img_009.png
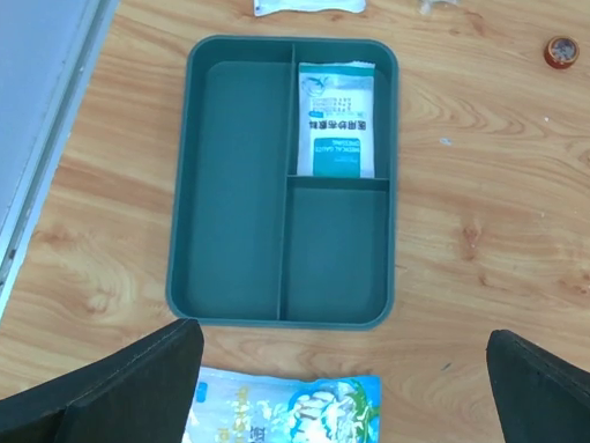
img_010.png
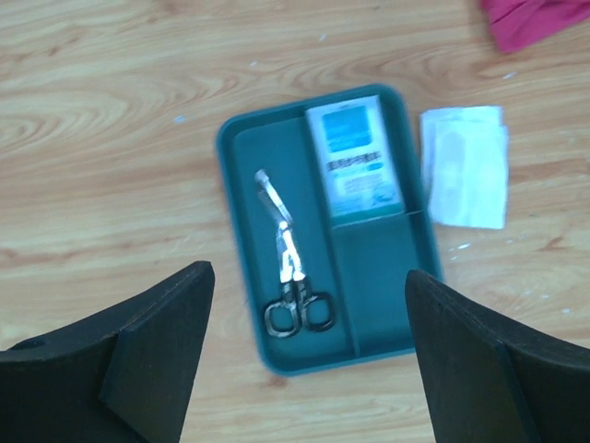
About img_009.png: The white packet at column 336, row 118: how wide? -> 5.7 cm
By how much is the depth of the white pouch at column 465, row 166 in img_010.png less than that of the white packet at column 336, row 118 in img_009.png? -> 5.1 cm
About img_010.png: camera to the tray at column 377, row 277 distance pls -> 34.1 cm
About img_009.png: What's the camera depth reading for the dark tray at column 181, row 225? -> 35.9 cm
